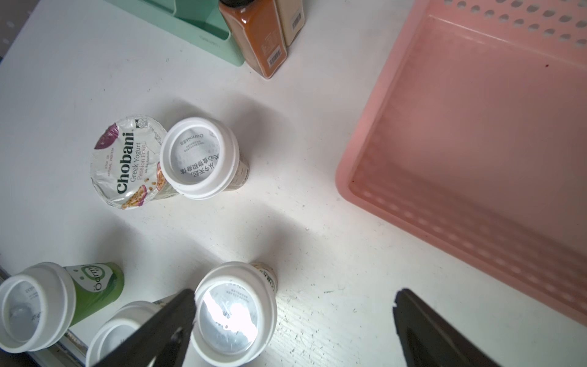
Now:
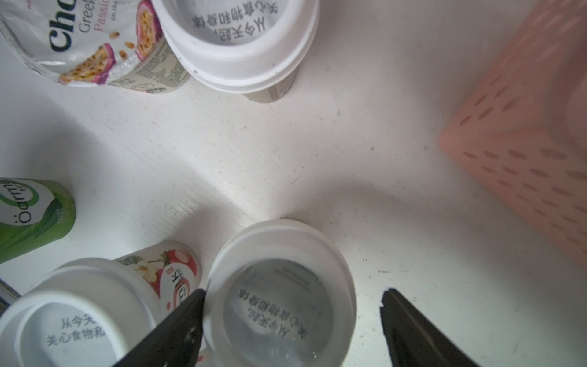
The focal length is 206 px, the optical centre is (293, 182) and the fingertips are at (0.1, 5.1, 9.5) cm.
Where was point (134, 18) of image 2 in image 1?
[155, 170]
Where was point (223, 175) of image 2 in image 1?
[212, 240]
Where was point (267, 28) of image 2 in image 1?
[214, 166]
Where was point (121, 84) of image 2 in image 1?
[150, 201]
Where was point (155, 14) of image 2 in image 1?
[162, 172]
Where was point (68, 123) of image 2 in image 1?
[121, 224]
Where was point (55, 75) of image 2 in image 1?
[119, 205]
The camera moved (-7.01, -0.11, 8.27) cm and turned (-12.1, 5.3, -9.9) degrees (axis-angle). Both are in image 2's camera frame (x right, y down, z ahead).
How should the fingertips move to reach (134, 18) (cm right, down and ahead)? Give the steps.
Match in image 1: (155, 170)
Lens distortion: small, but non-square pixels can throw off triangulation
Estimated depth ≈ 10.5 cm
Right of the camera ≈ -8.1 cm
Down from the camera ≈ -7.8 cm
Offset = (right, down, depth) - fingertips = (-8.1, -7.8, 10.5) - (0.1, 5.1, 9.5) = (-8.2, -12.9, 1.0) cm
Would closing now pinch that exact spot? no
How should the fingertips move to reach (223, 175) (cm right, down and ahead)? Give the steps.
Match in image 1: (212, 240)
Lens distortion: small
With the camera's turn undone = (212, 240) rotated by (12.1, -5.3, 9.9) degrees = (187, 180)
Parallax in x = 187 - 223 = -36 px
Pixels from centre = 187 - 293 = -106 px
Depth = (focal length × move right - pixels from centre × move ahead) / parallax = (206 × (-7.01) - (-106) × 8.27) / (-36) = (-1444.06 - (-876.62)) / (-36) = -567.44 / (-36) = 15.8 cm
Right of the camera = (x - centre x) × depth / focal length = (223 - 293) × 15.8 / 206 = -5.4 cm
Down from the camera = (y - centre y) × depth / focal length = (175 - 182) × 15.8 / 206 = -0.5 cm
Offset = (right, down, depth) - fingertips = (-5.4, -0.5, 15.8) - (0.1, 5.1, 9.5) = (-5.5, -5.6, 6.3) cm
Would closing now pinch that exact spot? no
